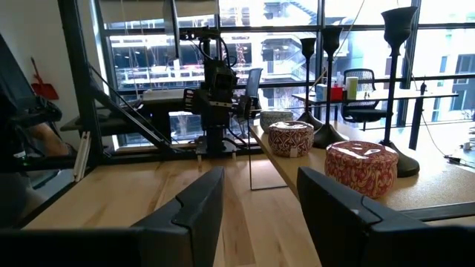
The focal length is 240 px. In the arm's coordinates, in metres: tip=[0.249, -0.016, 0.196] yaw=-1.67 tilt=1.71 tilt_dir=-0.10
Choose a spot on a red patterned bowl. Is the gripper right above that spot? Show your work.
Red patterned bowl: pixel (360, 162)
Where the gripper would land: below the picture
Offset right in the picture: about 0.089 m
Offset up in the picture: about 0.096 m
Picture right, in the arm's axes = (cos(yaw), sin(yaw)) = (cos(-1.67), sin(-1.67)) = (-0.099, -0.995)
Picture up, in the arm's axes = (-sin(yaw), cos(yaw)) = (0.995, -0.099)
Move = offset right * picture right + offset up * picture up = 0.089 * (-0.099, -0.995) + 0.096 * (0.995, -0.099) = (0.087, -0.098) m
Goal = tip + move = (0.249, -0.016) + (0.087, -0.098) = (0.336, -0.114) m
Distance to move = sqrt(0.087^2 + (-0.098)^2) = 0.131 m
Lined up (within 0.02 m)? 0.131 >= 0.02, so no
